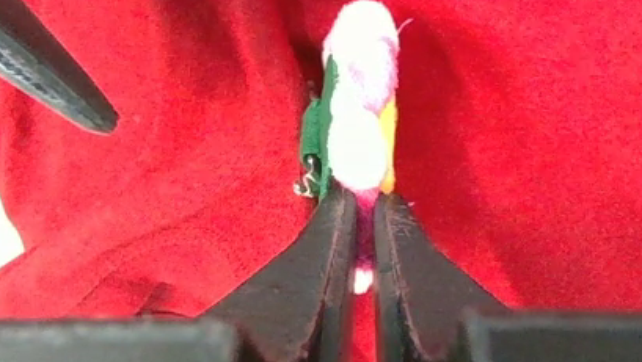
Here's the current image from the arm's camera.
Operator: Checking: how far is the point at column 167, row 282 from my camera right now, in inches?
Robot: Its depth is about 9 inches.
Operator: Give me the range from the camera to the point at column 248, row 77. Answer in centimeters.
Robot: The point at column 248, row 77 sits about 20 centimeters away.
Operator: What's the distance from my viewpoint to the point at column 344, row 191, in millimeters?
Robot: Maybe 138 millimeters.
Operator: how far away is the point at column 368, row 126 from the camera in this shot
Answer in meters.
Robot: It's roughly 0.14 meters from the lens.
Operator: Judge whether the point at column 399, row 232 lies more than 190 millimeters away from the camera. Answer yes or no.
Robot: No
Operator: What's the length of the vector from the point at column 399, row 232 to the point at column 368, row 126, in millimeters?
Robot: It's about 27 millimeters.
